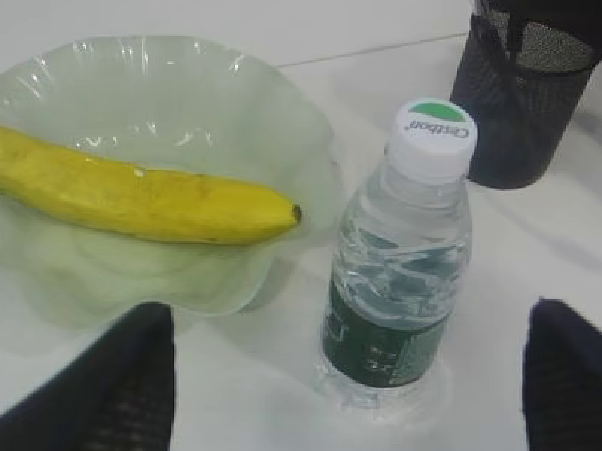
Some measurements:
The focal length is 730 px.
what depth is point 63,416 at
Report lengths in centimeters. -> 9 centimeters.
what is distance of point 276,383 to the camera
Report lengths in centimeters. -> 40 centimeters.
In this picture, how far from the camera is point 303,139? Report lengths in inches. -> 18 inches.
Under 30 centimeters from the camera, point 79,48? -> Nope.
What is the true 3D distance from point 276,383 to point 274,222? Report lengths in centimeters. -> 8 centimeters.
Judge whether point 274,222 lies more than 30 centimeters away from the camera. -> Yep.
